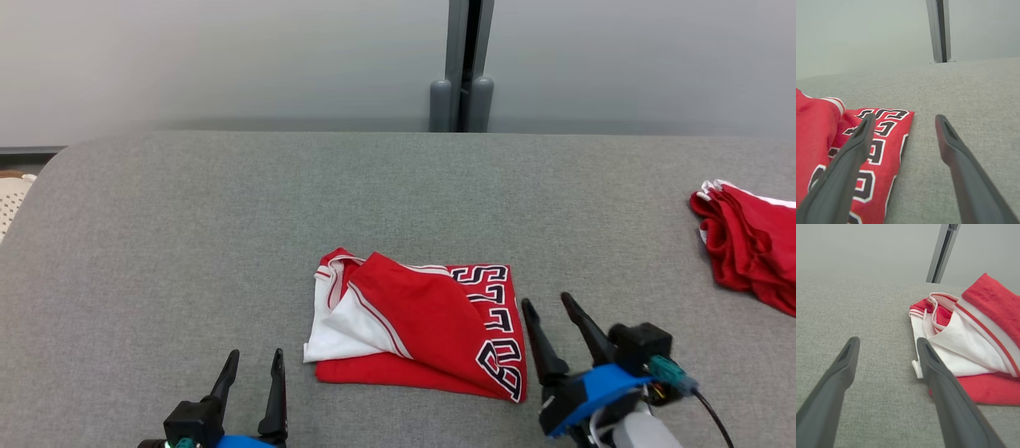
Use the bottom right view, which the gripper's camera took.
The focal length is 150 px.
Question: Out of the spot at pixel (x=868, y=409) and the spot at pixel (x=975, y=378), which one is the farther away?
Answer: The spot at pixel (x=975, y=378).

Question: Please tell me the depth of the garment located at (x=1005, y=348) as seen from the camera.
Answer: 16.4 centimetres.

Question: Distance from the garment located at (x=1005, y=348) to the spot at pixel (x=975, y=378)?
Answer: 4.3 centimetres.

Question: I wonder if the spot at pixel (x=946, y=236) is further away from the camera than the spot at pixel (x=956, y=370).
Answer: Yep.

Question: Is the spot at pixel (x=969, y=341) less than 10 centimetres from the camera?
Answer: Nope.

